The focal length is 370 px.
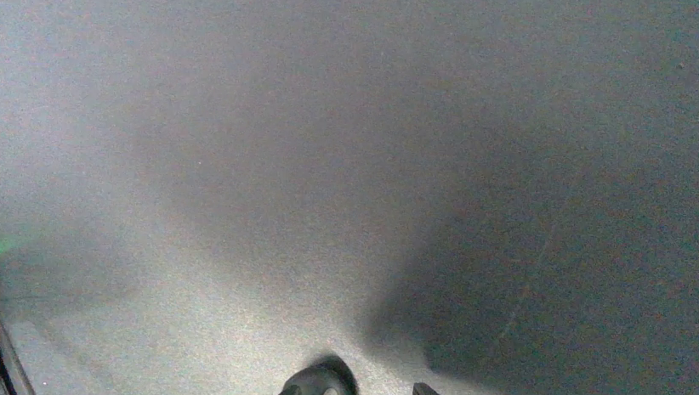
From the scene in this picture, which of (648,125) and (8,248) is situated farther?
(8,248)

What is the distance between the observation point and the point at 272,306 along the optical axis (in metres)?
0.149

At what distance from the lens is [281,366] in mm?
145

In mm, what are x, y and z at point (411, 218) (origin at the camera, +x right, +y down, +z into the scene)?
(22, 7, 130)

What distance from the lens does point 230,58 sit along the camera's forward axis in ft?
0.570

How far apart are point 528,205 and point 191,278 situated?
0.144m

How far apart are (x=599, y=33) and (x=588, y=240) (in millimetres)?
63

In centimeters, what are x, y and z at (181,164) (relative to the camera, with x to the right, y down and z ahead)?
(-8.3, -1.6, 18.0)

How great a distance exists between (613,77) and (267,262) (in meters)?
0.136

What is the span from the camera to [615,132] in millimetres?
107

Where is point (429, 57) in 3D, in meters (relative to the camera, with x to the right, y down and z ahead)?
(0.029, -0.051, 0.133)

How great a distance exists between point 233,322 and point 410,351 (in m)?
0.077

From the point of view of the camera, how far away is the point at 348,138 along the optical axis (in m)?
0.143

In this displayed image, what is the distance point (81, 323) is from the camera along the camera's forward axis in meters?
0.200

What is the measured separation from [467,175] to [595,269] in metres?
0.046

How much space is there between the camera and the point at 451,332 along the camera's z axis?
120 mm

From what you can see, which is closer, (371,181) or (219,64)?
(371,181)

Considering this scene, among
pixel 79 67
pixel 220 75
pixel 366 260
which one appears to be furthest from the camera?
pixel 79 67

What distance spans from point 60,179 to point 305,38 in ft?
0.594

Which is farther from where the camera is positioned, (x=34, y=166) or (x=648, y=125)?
(x=34, y=166)

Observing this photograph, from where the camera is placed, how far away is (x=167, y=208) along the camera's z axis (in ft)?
0.593

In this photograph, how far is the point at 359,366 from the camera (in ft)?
0.432

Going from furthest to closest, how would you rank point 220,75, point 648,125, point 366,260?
point 220,75
point 366,260
point 648,125
